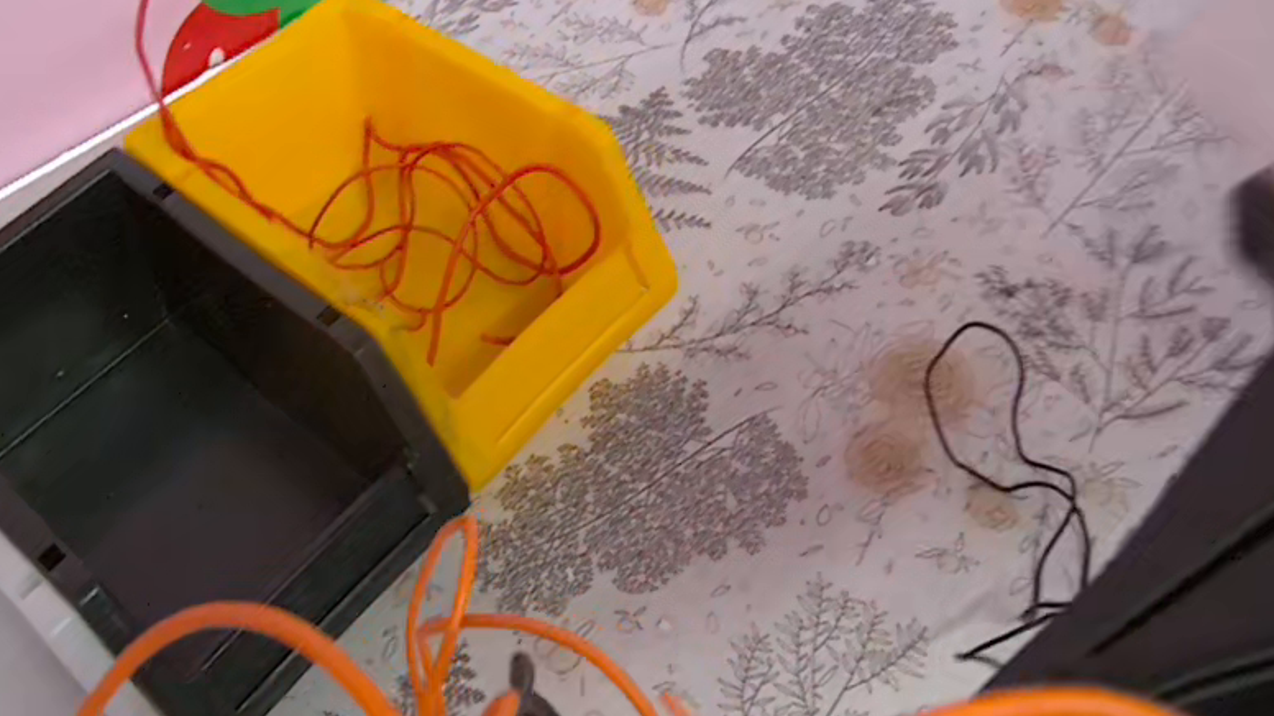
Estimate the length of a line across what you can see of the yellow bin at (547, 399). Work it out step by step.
Real span ≈ 18.5 cm
Edges: (267, 41), (601, 366)
Span in the image = √((601 − 267)² + (366 − 41)²) = 466 px
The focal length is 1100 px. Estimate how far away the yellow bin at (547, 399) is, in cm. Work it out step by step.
Distance = focal length × real span ÷ span in the image = 1100 × 18.5 ÷ 466 = 43.7 cm
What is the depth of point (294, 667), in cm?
35.2
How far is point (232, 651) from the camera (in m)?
0.340
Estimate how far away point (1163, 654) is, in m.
0.161
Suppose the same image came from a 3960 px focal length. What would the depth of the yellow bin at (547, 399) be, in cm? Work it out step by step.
Distance = focal length × real span ÷ span in the image = 3960 × 18.5 ÷ 466 = 157.2 cm
